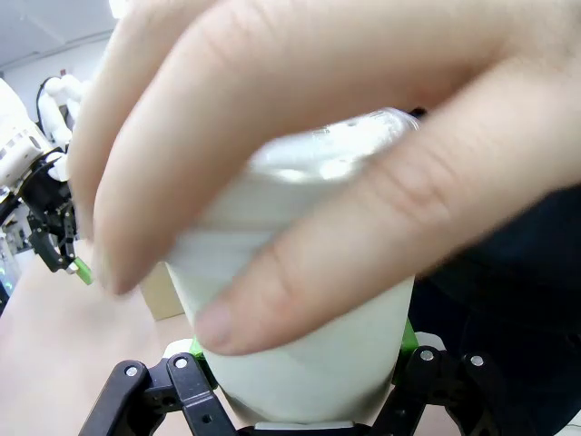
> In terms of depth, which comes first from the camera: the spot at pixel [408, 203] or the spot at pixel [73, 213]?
Going with the spot at pixel [408, 203].
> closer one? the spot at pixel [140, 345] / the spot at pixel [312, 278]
The spot at pixel [312, 278] is nearer the lens.
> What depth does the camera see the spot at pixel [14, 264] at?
Looks like 164.6 centimetres.
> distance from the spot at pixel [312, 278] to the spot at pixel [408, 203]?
Somewhere around 2.2 centimetres.
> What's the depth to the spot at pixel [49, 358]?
36.3 centimetres or so.
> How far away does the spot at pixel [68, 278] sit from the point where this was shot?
Somewhere near 56.9 centimetres.
